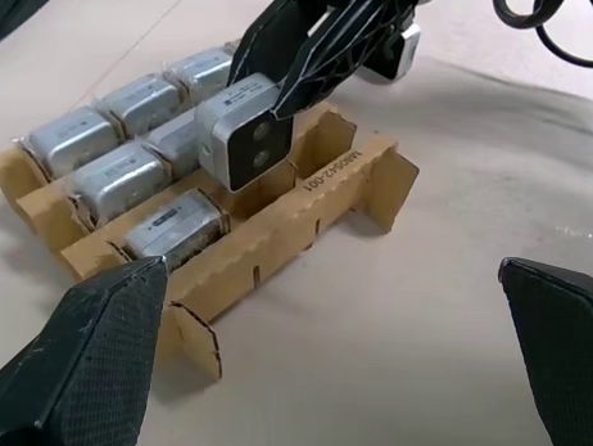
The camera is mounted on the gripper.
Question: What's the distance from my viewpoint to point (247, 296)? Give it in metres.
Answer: About 0.251 metres

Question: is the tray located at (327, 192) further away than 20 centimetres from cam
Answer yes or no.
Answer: Yes

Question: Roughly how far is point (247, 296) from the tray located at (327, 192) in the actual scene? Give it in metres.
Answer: About 0.067 metres

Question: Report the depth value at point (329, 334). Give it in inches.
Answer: About 9.4 inches

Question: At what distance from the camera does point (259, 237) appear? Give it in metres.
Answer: About 0.238 metres

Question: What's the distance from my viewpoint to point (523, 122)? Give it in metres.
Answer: About 0.360 metres

